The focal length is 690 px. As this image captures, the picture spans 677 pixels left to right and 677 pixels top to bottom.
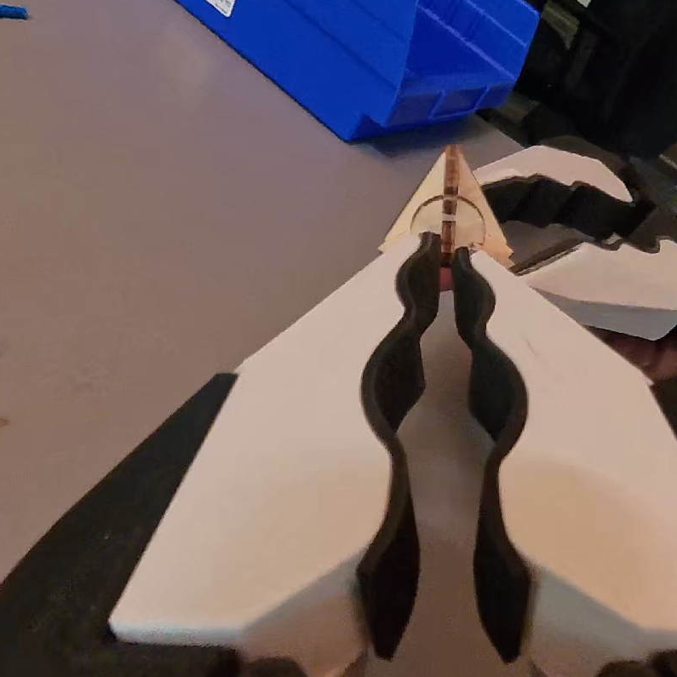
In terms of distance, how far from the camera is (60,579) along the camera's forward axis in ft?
0.248

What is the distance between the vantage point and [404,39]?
379mm

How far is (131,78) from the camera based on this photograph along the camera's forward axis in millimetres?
378

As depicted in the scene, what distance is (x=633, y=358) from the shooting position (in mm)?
229

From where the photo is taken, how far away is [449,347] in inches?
12.95

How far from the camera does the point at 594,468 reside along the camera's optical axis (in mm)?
78

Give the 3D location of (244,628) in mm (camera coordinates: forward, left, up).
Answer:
(68, 7, -27)

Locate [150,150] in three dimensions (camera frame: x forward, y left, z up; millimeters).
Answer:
(340, 82, 89)

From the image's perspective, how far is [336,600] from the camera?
0.228 feet

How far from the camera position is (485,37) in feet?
1.795

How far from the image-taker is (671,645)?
60 mm
